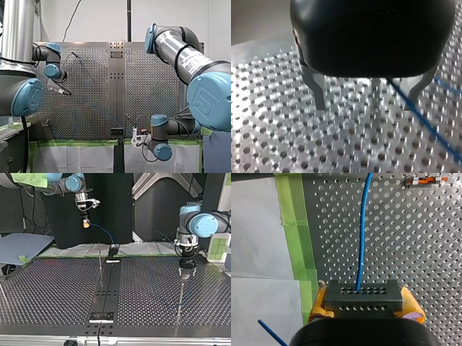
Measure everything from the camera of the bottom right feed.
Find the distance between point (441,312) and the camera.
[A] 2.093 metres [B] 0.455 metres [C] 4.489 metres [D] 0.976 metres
[B]
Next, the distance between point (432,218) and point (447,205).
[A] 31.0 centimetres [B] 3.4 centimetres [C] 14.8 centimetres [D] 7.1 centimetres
[B]
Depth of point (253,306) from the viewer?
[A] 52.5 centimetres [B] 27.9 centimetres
[A]
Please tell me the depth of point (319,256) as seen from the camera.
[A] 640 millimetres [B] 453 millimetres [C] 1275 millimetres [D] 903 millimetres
[B]
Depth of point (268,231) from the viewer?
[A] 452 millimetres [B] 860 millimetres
[A]
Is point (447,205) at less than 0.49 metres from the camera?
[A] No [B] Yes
[B]
